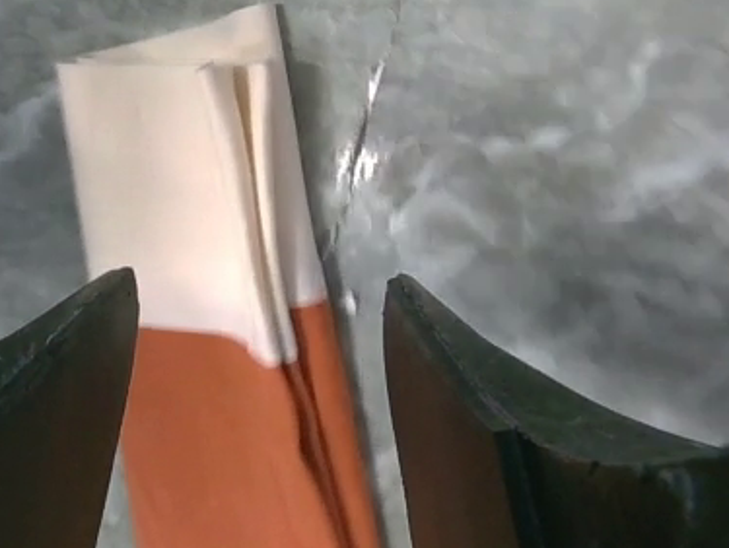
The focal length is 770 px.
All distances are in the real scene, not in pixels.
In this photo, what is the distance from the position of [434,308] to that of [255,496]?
11.6 cm

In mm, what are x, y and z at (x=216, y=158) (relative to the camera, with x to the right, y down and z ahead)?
(-37, -29, 185)

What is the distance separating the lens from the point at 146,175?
198mm

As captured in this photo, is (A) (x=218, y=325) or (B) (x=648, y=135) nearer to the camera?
(B) (x=648, y=135)

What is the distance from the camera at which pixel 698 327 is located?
0.16m

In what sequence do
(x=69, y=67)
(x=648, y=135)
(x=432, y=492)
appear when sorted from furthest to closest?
(x=69, y=67) > (x=648, y=135) > (x=432, y=492)

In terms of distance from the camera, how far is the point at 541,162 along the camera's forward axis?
0.17 m

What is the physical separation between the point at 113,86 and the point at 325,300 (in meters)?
0.08

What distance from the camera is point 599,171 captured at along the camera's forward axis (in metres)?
0.16

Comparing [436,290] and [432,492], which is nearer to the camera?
[432,492]

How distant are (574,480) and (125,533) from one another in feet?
0.81

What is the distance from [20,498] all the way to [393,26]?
0.414 ft

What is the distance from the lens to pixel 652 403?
0.17 meters

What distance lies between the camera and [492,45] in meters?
0.16

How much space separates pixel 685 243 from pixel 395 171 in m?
0.06

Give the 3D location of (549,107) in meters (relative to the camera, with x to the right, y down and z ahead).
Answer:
(0.038, -0.035, 0.161)

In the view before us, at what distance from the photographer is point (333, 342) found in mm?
195

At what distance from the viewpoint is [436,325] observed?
114mm

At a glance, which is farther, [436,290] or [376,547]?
[376,547]

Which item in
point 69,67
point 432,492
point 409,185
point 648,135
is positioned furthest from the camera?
point 69,67

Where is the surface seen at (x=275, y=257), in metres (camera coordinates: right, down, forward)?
(-0.022, -0.004, 0.188)

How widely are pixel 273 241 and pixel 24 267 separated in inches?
4.46

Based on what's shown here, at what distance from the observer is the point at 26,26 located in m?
0.22
